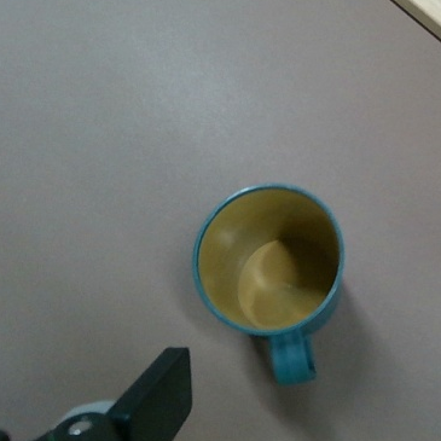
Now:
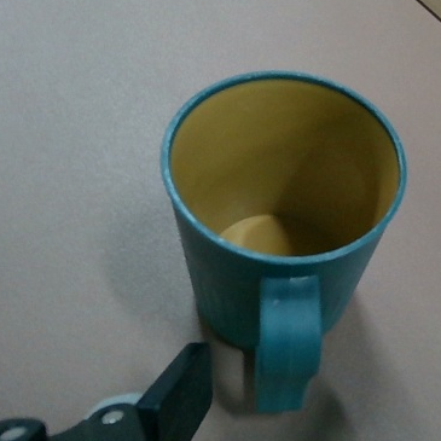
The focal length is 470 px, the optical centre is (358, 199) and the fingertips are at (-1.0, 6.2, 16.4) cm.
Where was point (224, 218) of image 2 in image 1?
[243, 255]
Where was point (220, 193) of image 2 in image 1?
[235, 249]
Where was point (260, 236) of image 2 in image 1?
[272, 259]
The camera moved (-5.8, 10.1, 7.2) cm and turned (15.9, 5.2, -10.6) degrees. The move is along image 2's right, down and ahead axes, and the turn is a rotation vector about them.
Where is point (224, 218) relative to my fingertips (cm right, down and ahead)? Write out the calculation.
In image 1: (243, 255)
Lens distortion: small
Without the rotation = (243, 255) rotated by (-15.9, -5.2, 10.6) degrees = (165, 369)
Parallax in y = 369 − 218 = 151 px
Pixels from centre = 369 − 199 = 170 px
Depth = (focal length × move down − pixels from centre × move ahead) ÷ parallax = (470 × 10.1 − 170 × 7.2) ÷ 151 = (4747 − 1224) ÷ 151 = 3523 ÷ 151 = 23.3 cm
Right of the camera = (x − centre x) × depth ÷ focal length = (224 − 358) × 23.3 ÷ 470 = -6.6 cm
Down from the camera = (y − centre y) × depth ÷ focal length = (218 − 199) × 23.3 ÷ 470 = 0.9 cm
Offset = (right, down, depth) − fingertips = (-6.6, 0.9, 23.3) − (-1.0, 6.2, 16.4) = (-5.6, -5.3, 6.9) cm
If I closed now, would that point be between the fingertips? no
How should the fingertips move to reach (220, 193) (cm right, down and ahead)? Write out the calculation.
In image 1: (235, 249)
Lens distortion: small
Without the rotation = (235, 249) rotated by (-15.9, -5.2, 10.6) degrees = (158, 361)
Parallax in y = 361 − 193 = 168 px
Pixels from centre = 361 − 199 = 162 px
Depth = (focal length × move down − pixels from centre × move ahead) ÷ parallax = (470 × 10.1 − 162 × 7.2) ÷ 168 = (4747 − 1166.4) ÷ 168 = 3580.6 ÷ 168 = 21.3 cm
Right of the camera = (x − centre x) × depth ÷ focal length = (220 − 358) × 21.3 ÷ 470 = -6.3 cm
Down from the camera = (y − centre y) × depth ÷ focal length = (193 − 199) × 21.3 ÷ 470 = -0.3 cm
Offset = (right, down, depth) − fingertips = (-6.3, -0.3, 21.3) − (-1.0, 6.2, 16.4) = (-5.3, -6.5, 4.9) cm
If I closed now, would that point be between the fingertips? no
